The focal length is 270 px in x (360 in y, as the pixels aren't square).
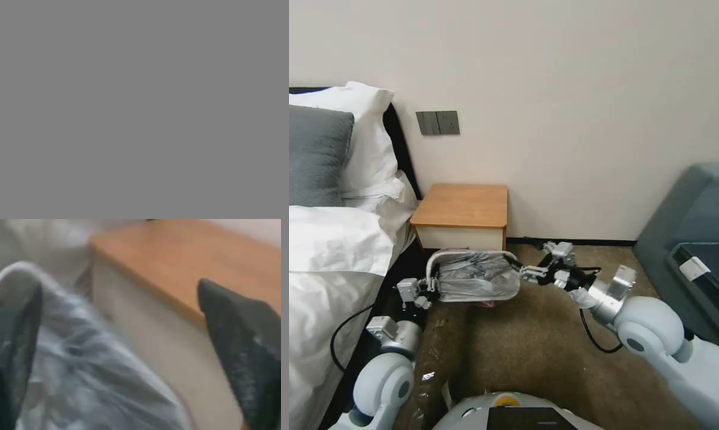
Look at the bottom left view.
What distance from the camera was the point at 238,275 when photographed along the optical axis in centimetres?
51.7

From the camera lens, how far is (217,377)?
43.1 centimetres

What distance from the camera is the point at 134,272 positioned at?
1.609ft

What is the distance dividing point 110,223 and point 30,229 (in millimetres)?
248

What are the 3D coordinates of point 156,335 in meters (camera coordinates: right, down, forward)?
(0.028, 0.013, 0.506)

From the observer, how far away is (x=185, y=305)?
0.423 metres

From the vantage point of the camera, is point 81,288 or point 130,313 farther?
point 81,288

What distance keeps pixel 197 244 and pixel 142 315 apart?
0.617 ft

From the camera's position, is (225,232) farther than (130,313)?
Yes

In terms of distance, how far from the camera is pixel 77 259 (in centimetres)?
65.1

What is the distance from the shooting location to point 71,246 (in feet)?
2.043

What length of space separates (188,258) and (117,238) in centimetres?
15.5

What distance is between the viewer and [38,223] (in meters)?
0.474

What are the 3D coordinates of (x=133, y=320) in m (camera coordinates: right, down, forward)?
(-0.017, -0.006, 0.548)

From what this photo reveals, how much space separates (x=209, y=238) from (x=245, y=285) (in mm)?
187

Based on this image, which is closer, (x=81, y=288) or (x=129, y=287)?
(x=129, y=287)

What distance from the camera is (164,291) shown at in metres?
0.448

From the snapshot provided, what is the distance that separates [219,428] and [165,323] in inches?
5.77

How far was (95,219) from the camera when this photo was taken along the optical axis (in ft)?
2.090

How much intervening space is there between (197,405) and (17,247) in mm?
375

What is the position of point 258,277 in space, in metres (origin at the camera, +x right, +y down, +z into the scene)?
(0.207, -0.064, 0.517)
